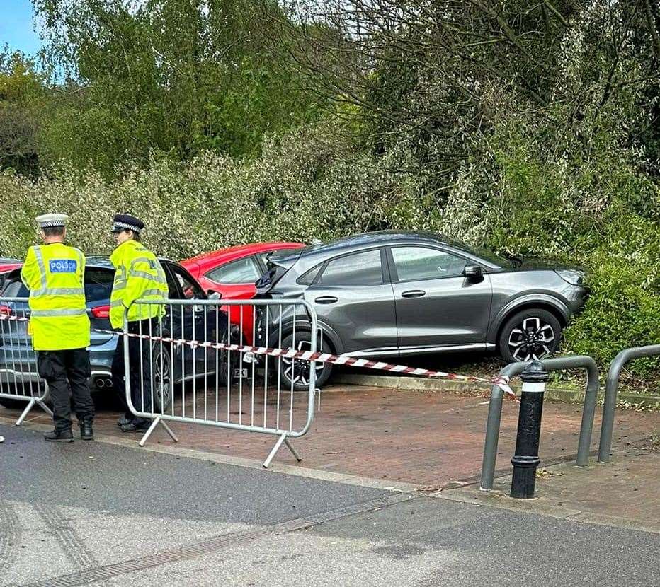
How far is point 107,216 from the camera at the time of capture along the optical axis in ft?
75.0

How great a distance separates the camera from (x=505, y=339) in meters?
11.6

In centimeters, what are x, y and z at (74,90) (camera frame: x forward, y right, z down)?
(3322, -853, -676)

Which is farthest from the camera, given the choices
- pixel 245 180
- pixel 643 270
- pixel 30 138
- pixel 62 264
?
pixel 30 138

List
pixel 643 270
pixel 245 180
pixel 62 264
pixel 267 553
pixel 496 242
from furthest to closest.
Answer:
pixel 245 180 > pixel 496 242 > pixel 643 270 > pixel 62 264 > pixel 267 553

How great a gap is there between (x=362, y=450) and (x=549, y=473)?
172 cm

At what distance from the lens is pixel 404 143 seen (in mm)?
18188

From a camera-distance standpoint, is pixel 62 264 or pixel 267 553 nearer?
pixel 267 553

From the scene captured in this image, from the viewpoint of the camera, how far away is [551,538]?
570cm

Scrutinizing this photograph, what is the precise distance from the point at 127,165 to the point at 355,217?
1119 centimetres

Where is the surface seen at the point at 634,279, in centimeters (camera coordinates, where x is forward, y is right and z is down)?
(1116, 341, -15)

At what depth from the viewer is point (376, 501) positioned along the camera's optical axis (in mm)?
6672

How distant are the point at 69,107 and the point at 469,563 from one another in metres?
29.2

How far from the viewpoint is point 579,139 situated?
15.5 m

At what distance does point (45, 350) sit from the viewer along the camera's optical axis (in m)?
8.88

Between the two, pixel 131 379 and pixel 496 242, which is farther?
pixel 496 242

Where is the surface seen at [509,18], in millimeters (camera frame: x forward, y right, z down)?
(17016, 3064, -4707)

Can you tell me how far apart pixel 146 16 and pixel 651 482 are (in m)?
26.3

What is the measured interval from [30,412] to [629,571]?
24.2 feet

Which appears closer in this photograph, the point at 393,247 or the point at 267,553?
the point at 267,553

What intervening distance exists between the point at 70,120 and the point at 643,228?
23.0m

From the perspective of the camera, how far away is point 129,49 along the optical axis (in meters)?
30.1

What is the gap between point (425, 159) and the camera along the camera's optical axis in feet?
59.4
